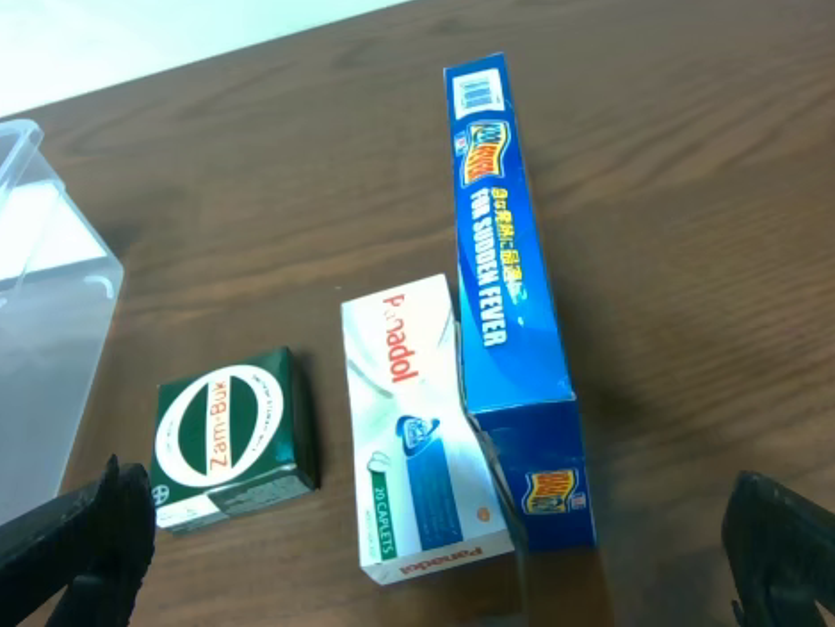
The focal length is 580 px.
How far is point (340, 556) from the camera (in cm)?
21.9
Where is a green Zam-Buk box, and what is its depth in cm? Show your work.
Position in the image: (235, 439)
Endpoints: (208, 373), (249, 510)
Span in the image = √((249 - 208)² + (510 - 373)²) = 143 px
Real span ≈ 6.2 cm
Distance = focal length × real span / span in the image = 580 × 6.2 / 143 = 25.1 cm
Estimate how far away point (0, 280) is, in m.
0.27
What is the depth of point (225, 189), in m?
0.40
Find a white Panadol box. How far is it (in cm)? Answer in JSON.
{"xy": [415, 430], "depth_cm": 21.6}
